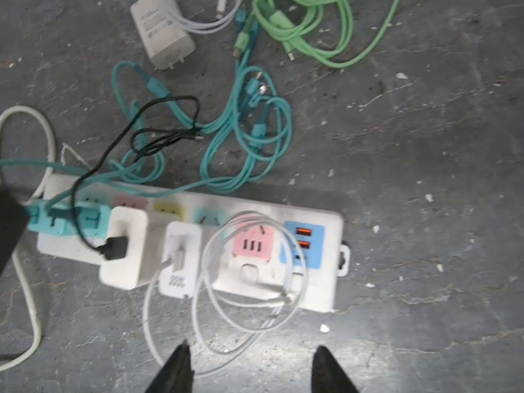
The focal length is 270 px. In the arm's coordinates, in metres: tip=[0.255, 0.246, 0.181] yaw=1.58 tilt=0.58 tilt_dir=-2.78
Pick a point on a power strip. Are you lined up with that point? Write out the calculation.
Power strip: at (322, 289)
Going straight down, the gripper lands at: (286, 278)
Gap right in the image ≈ 0.029 m
Gap up in the image ≈ -0.008 m
Image right, in the arm's axes = (cos(yaw), sin(yaw)) = (cos(1.58), sin(1.58)) = (-0.009, 1.000)
Image up, in the arm's axes = (-sin(yaw), cos(yaw)) = (-1.000, -0.009)
Move = gap right * image right + gap up * image up = 0.029 * (-0.009, 1.000) + (-0.008) * (-1.000, -0.009) = (0.008, 0.029) m
New position = tip + move = (0.255, 0.246) + (0.008, 0.029) = (0.263, 0.275) m
Distance to move = sqrt(0.008^2 + 0.029^2) = 0.030 m
Lined up (within 0.02 m)? 0.030 >= 0.02, so no
